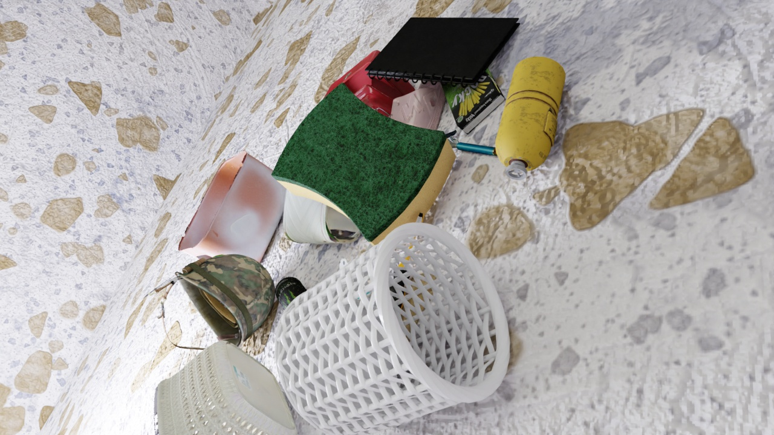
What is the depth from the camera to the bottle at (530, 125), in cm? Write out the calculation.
Opposite edges: (545, 57), (515, 179)
Physical span parallel to the image plane ≈ 16.2 cm
Apparent span = √((545 - 515)² + (179 - 57)²) = 126 px
Focal length ≈ 550 px
Depth = focal length · physical span / apparent span = 550 · 16.2 / 126 = 70.7 cm
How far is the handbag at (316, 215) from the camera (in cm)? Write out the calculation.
Opposite edges: (283, 207), (360, 234)
Physical span parallel to the image plane ≈ 15.5 cm
Apparent span = √((360 - 283)² + (234 - 207)²) = 82 px
Depth = focal length · physical span / apparent span = 550 · 15.5 / 82 = 104.0 cm
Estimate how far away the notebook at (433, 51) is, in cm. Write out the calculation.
Opposite edges: (366, 69), (517, 18)
Physical span parallel to the image plane ≈ 27.8 cm
Apparent span = √((517 - 366)² + (69 - 18)²) = 159 px
Depth = focal length · physical span / apparent span = 550 · 27.8 / 159 = 96.2 cm
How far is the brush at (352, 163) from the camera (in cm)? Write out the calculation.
Opposite edges: (301, 121), (433, 204)
Physical span parallel to the image plane ≈ 24.8 cm
Apparent span = √((433 - 301)² + (204 - 121)²) = 156 px
Depth = focal length · physical span / apparent span = 550 · 24.8 / 156 = 87.4 cm
